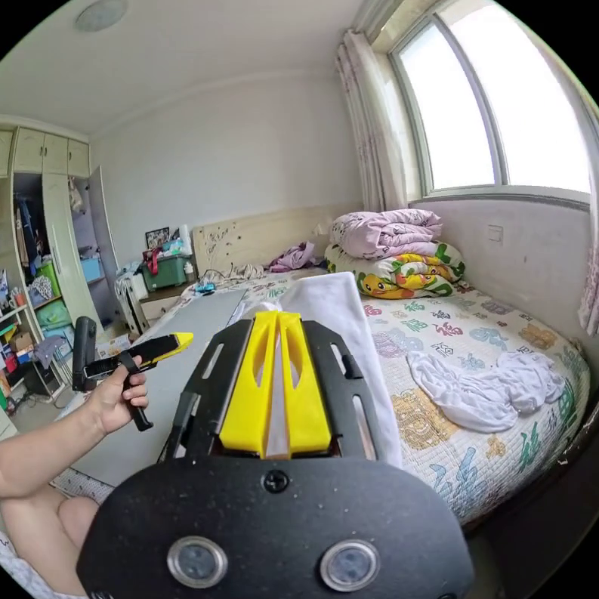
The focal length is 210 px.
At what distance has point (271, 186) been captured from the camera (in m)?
2.219

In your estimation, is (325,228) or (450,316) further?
(325,228)

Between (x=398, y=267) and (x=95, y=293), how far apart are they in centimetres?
335.1

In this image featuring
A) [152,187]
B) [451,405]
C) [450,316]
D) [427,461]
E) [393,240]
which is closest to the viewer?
[427,461]

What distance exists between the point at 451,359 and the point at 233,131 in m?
2.814

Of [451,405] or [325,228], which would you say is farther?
[325,228]

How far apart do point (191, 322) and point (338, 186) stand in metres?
2.135

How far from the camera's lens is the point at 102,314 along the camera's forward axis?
210.8cm

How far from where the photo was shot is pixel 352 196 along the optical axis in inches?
91.62

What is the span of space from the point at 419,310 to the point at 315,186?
1.911m

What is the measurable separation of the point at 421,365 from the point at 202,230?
2449mm

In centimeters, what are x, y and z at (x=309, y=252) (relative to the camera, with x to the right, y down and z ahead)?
(10.0, -47.0, 212.4)

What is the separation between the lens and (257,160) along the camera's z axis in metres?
2.116

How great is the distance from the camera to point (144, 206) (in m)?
2.054

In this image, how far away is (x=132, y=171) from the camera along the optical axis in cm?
189.2

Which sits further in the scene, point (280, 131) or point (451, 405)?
point (280, 131)

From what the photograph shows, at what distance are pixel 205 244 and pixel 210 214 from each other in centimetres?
34.8

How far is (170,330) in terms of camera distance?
103.9 centimetres

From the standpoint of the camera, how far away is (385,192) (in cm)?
175.0

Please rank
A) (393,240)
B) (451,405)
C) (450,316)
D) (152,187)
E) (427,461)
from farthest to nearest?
(152,187) → (393,240) → (450,316) → (451,405) → (427,461)

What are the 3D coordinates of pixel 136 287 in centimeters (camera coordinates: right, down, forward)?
(-174.6, -16.7, 188.8)

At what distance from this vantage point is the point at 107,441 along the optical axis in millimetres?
329

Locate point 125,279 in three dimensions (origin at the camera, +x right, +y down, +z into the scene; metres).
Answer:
(-1.811, -0.255, 1.773)
